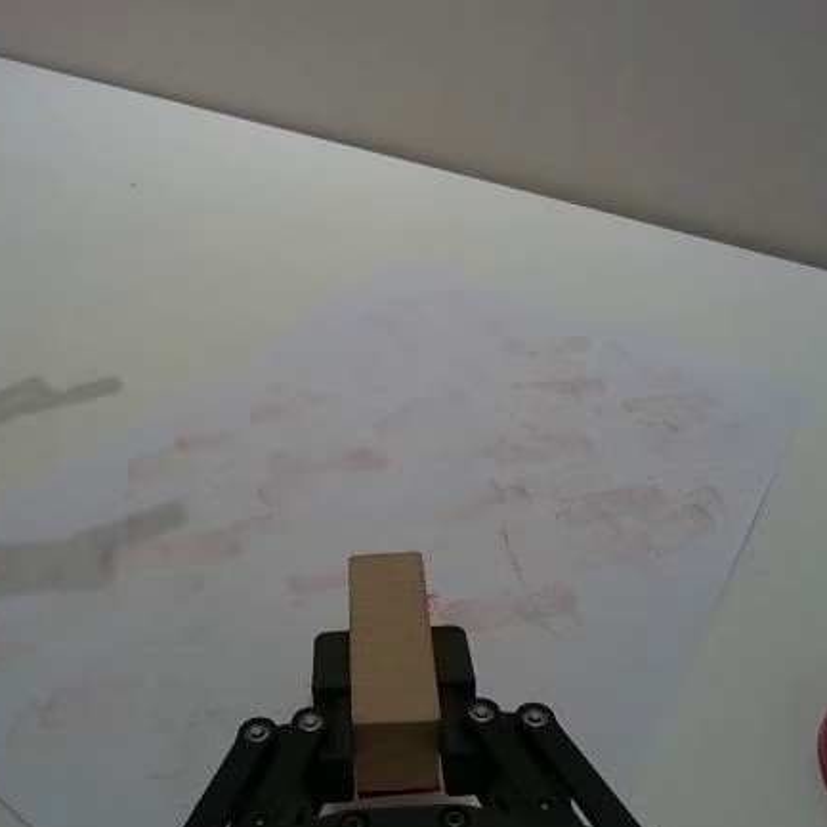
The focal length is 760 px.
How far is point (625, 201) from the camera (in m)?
0.453
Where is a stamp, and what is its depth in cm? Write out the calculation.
Location: (388, 648)
Endpoints: (387, 554), (399, 795)
Apparent size = √((399 − 387)² + (795 − 554)²) = 241 px
Physical size ≈ 5.3 cm
Depth = focal length × physical size / apparent size = 760 × 5.3 / 241 = 16.7 cm
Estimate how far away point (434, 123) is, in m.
0.490
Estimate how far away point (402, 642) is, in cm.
16.2
